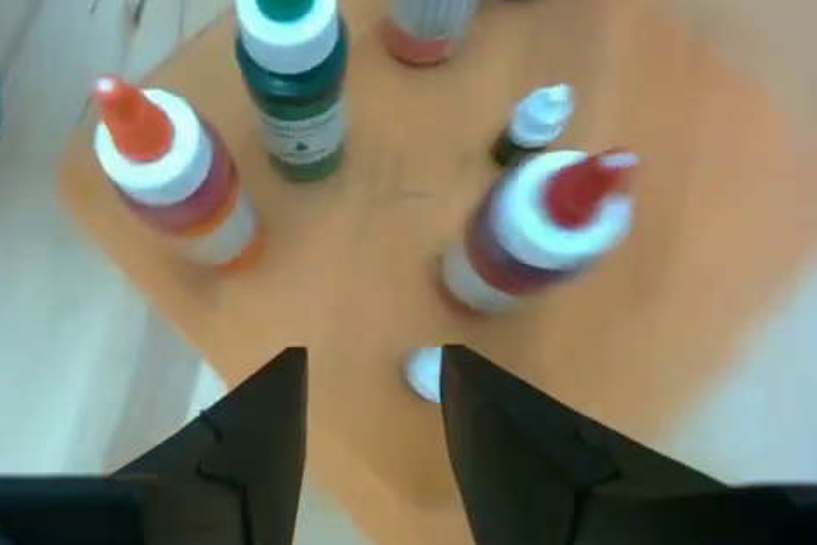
<question>Across and up/down, how far is the bottle located at <292, 42> from where the TCP is pointing? No need to be exact.</question>
<answer>left by 2 cm, up by 6 cm</answer>
<question>What forward distance along the approach axis separates the fingertips from the bottle located at <292, 42>? No need to be exact.</question>
<answer>6 cm</answer>
